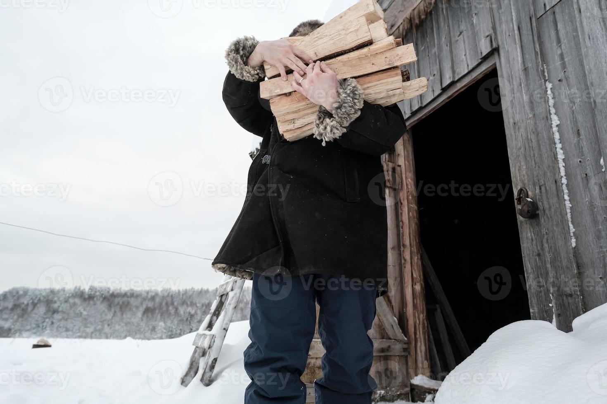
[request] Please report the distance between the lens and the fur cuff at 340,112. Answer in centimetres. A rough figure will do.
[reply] Depth: 106 cm.
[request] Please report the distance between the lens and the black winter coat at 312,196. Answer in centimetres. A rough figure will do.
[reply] Depth: 113 cm.
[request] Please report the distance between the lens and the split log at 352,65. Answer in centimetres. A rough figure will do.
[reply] Depth: 113 cm.
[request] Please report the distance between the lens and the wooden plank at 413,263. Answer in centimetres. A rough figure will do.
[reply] Depth: 240 cm.
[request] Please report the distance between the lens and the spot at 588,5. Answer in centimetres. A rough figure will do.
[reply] Depth: 131 cm.
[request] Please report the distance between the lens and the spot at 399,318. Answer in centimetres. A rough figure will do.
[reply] Depth: 235 cm.
